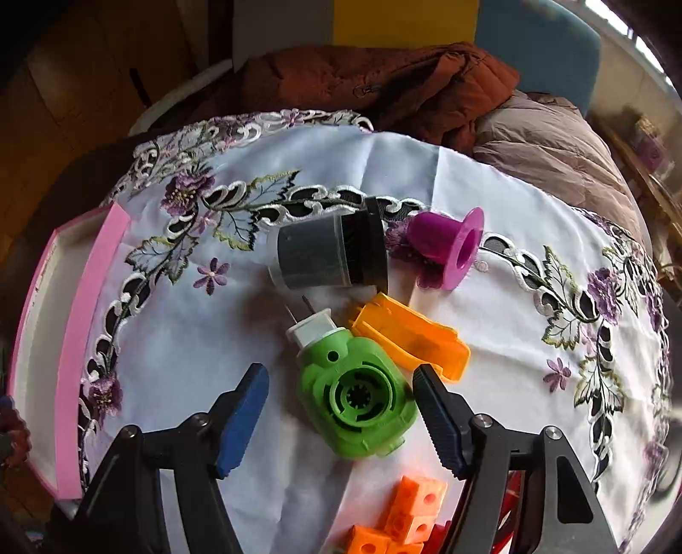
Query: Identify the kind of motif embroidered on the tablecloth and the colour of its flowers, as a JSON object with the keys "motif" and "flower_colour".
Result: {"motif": "floral", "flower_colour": "purple"}
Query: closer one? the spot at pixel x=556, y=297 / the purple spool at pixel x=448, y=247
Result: the purple spool at pixel x=448, y=247
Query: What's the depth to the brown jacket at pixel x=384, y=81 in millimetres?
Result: around 352 mm
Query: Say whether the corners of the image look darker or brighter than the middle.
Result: Darker
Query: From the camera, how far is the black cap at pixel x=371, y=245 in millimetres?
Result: around 128 mm
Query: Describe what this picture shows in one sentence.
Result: A two-fingered gripper reaches over a white embroidered tablecloth holding a green plastic device with a two-pin plug, an orange plastic piece, a clear container with a black lid, a purple flanged piece, orange blocks and a pink-edged box, with jackets on a seat behind.
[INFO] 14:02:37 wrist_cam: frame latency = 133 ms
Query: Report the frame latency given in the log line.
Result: 133 ms
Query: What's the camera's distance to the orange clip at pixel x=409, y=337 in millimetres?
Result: around 137 mm
